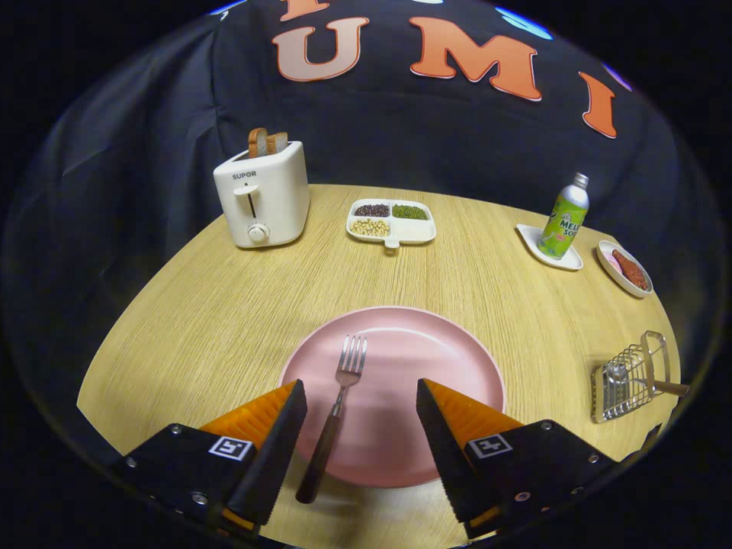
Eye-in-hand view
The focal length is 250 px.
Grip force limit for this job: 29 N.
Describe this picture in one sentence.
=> An open gripper faces a wooden table set with a fork on a pink plate, a toaster holding bread, a divided dish of beans, a bottle, a small dish of food and a wire rack, with a dark cloth and large letters behind.
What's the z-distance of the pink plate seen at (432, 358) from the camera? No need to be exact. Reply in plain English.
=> About 23 centimetres from the camera.
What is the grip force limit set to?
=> 29 N
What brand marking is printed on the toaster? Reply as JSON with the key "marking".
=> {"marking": "SUPOR"}
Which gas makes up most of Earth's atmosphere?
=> Nitrogen
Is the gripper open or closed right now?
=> The gripper is open.
